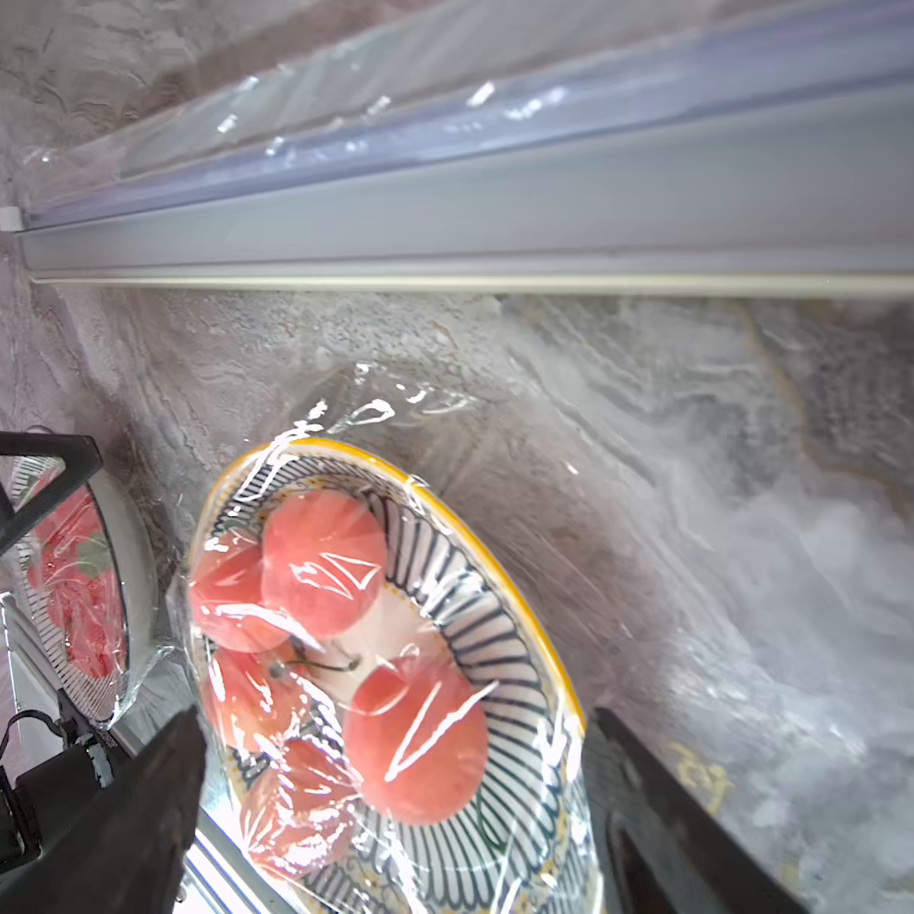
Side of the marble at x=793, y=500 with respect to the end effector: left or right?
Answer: For the marble at x=793, y=500, it's right.
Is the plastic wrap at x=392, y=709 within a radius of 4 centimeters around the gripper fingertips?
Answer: no
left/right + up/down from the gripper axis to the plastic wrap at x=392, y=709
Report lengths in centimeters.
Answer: Shift 0.1 centimeters to the right and 5.4 centimeters down.
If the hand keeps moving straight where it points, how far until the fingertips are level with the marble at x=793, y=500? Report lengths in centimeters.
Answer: 4.6 centimeters.
